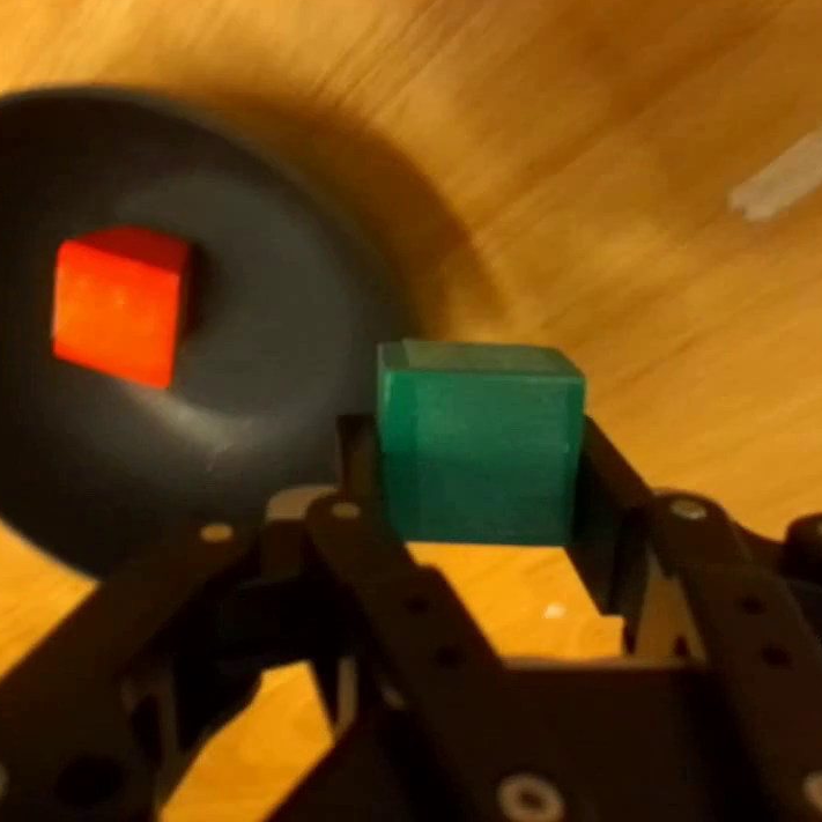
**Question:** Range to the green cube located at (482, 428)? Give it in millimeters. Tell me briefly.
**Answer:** Roughly 151 mm from the viewpoint.

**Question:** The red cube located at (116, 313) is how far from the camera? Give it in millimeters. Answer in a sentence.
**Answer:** It's 290 mm away.

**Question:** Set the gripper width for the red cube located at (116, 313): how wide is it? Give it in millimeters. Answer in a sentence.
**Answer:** I'd estimate 46 mm.

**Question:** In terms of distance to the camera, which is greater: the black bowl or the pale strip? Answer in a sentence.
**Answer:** It would be the black bowl.

